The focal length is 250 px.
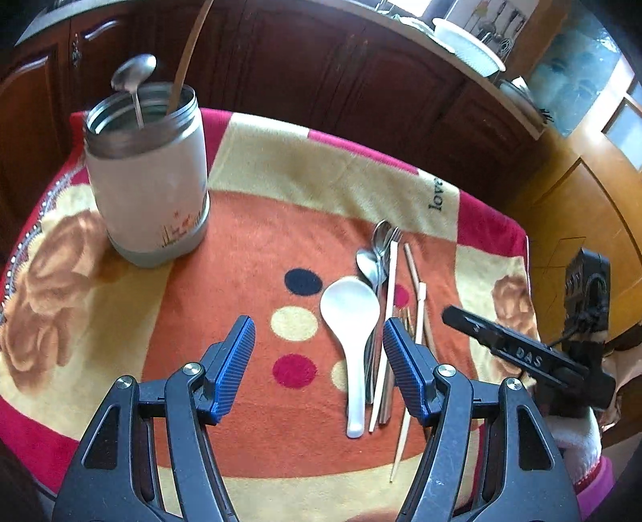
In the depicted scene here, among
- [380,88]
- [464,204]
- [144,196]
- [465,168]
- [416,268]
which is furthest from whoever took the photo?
[465,168]

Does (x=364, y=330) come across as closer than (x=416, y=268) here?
Yes

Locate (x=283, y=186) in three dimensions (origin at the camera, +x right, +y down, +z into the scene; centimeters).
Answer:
(-3.7, -8.4, 26.1)

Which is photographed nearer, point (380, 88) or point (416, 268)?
point (416, 268)

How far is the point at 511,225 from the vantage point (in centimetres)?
37.2

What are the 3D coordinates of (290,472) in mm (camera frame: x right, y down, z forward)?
(-20, 159, 137)

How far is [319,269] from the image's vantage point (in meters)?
0.240

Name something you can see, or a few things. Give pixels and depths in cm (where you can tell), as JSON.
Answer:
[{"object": "white utensil jar", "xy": [148, 176], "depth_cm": 11.8}, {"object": "white ceramic spoon", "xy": [353, 321], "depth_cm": 21.4}, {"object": "metal spoon", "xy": [134, 78]}, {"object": "wooden chopstick", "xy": [188, 51]}]

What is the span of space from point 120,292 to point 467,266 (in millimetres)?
423

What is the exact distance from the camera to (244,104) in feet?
2.583

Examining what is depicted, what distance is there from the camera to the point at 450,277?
0.995ft

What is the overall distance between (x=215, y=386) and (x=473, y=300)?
0.343 meters

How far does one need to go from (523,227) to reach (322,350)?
112.1cm

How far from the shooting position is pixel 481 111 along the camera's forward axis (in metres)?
0.675

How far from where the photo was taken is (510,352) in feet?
0.389

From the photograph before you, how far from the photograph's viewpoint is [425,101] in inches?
28.33

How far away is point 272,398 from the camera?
0.166 meters

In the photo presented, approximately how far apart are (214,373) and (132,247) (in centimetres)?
14.7
